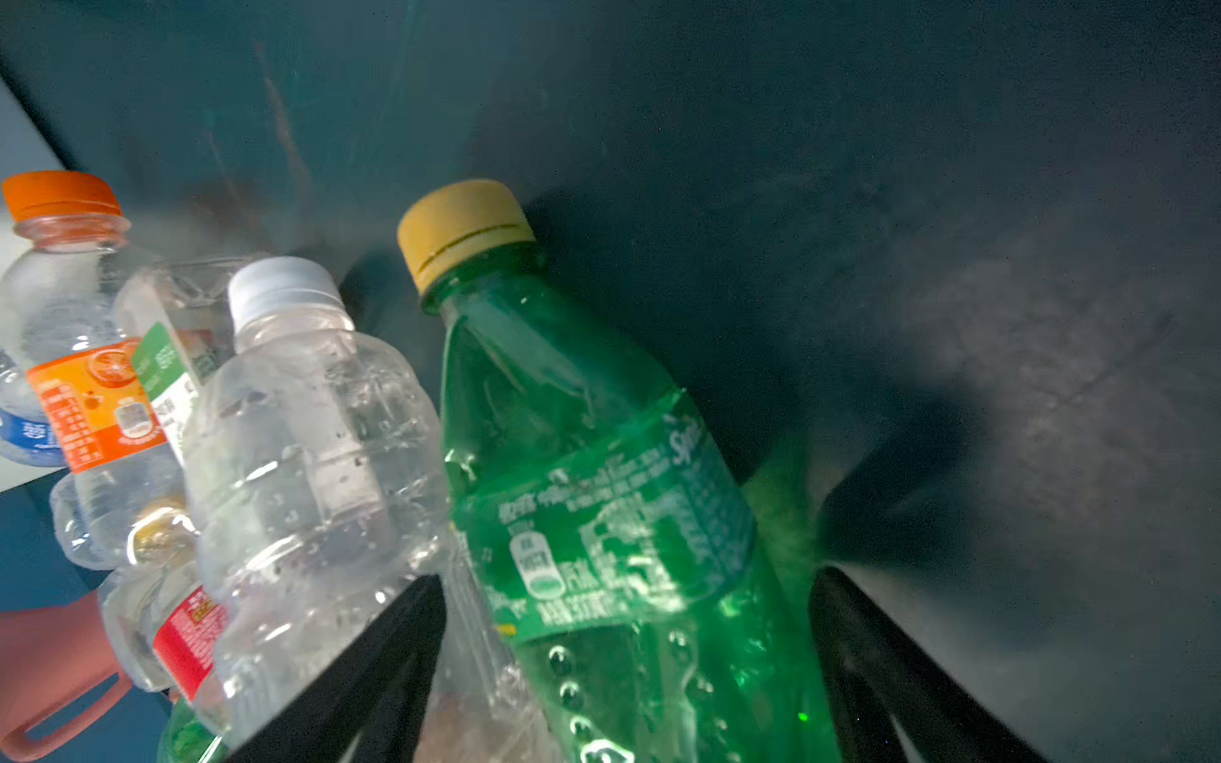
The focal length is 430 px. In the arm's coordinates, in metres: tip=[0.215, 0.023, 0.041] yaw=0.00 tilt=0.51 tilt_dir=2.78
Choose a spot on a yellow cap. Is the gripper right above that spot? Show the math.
Yellow cap: at (468, 218)
Going straight down, the gripper lands at: (607, 596)
Gap right in the picture: about -0.032 m
Gap up in the picture: about 0.075 m
Picture right, in the arm's axes = (cos(yaw), sin(yaw)) = (cos(0.00), sin(0.00)) = (1.000, 0.000)
Picture up, in the arm's axes = (-sin(yaw), cos(yaw)) = (0.000, 1.000)
Move = gap right * picture right + gap up * picture up = -0.032 * (1.000, 0.000) + 0.075 * (0.000, 1.000) = (-0.032, 0.075) m
Goal = tip + move = (0.215, 0.023) + (-0.032, 0.075) = (0.183, 0.098) m
Distance to move = sqrt((-0.032)^2 + 0.075^2) = 0.082 m
Lined up (within 0.02 m)? 0.082 >= 0.02, so no
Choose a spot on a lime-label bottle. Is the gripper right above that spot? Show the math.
Lime-label bottle: at (604, 517)
Going straight down, the gripper lands at: (607, 596)
Gap right in the picture: about 0.005 m
Gap up in the picture: about 0.029 m
Picture right, in the arm's axes = (cos(yaw), sin(yaw)) = (cos(0.00), sin(0.00)) = (1.000, 0.000)
Picture up, in the arm's axes = (-sin(yaw), cos(yaw)) = (0.000, 1.000)
Move = gap right * picture right + gap up * picture up = 0.005 * (1.000, 0.000) + 0.029 * (0.000, 1.000) = (0.005, 0.029) m
Goal = tip + move = (0.215, 0.023) + (0.005, 0.029) = (0.220, 0.052) m
Distance to move = sqrt(0.005^2 + 0.029^2) = 0.029 m
Lined up (within 0.02 m)? 0.029 >= 0.02, so no
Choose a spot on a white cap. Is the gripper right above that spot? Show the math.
White cap: at (277, 284)
Going straight down, the gripper lands at: (607, 596)
Gap right in the picture: about -0.110 m
Gap up in the picture: about 0.057 m
Picture right, in the arm's axes = (cos(yaw), sin(yaw)) = (cos(0.00), sin(0.00)) = (1.000, 0.000)
Picture up, in the arm's axes = (-sin(yaw), cos(yaw)) = (0.000, 1.000)
Move = gap right * picture right + gap up * picture up = -0.110 * (1.000, 0.000) + 0.057 * (0.000, 1.000) = (-0.110, 0.057) m
Goal = tip + move = (0.215, 0.023) + (-0.110, 0.057) = (0.105, 0.080) m
Distance to move = sqrt((-0.110)^2 + 0.057^2) = 0.124 m
Lined up (within 0.02 m)? 0.124 >= 0.02, so no
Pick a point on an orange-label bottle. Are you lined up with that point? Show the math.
Orange-label bottle: at (124, 422)
Going straight down, the gripper lands at: (607, 596)
Gap right in the picture: about -0.202 m
Gap up in the picture: about 0.003 m
Picture right, in the arm's axes = (cos(yaw), sin(yaw)) = (cos(0.00), sin(0.00)) = (1.000, 0.000)
Picture up, in the arm's axes = (-sin(yaw), cos(yaw)) = (0.000, 1.000)
Move = gap right * picture right + gap up * picture up = -0.202 * (1.000, 0.000) + 0.003 * (0.000, 1.000) = (-0.202, 0.003) m
Goal = tip + move = (0.215, 0.023) + (-0.202, 0.003) = (0.013, 0.026) m
Distance to move = sqrt((-0.202)^2 + 0.003^2) = 0.202 m
Lined up (within 0.02 m)? 0.202 >= 0.02, so no
